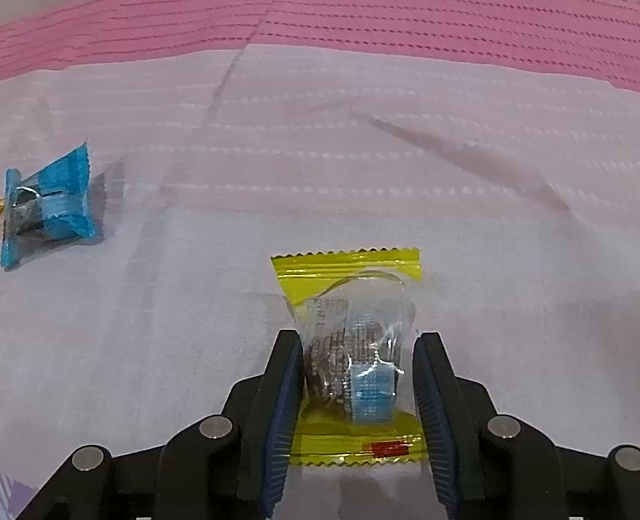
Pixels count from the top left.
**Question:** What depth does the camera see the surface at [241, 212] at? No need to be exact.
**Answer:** Approximately 16 centimeters

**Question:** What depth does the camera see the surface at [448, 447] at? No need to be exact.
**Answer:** Approximately 7 centimeters

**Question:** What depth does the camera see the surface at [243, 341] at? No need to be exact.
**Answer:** Approximately 13 centimeters

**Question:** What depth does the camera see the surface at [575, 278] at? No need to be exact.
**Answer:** Approximately 14 centimeters

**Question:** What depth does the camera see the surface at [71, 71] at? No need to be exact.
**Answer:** Approximately 25 centimeters

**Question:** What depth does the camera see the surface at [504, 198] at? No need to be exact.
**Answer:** Approximately 16 centimeters

